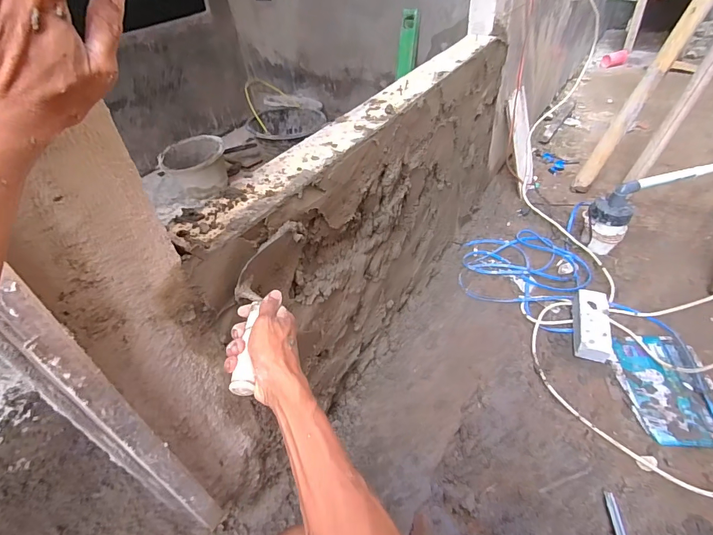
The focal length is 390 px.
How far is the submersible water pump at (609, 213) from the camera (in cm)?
131.5
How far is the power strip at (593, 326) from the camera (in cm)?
109.1
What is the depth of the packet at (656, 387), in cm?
97.1
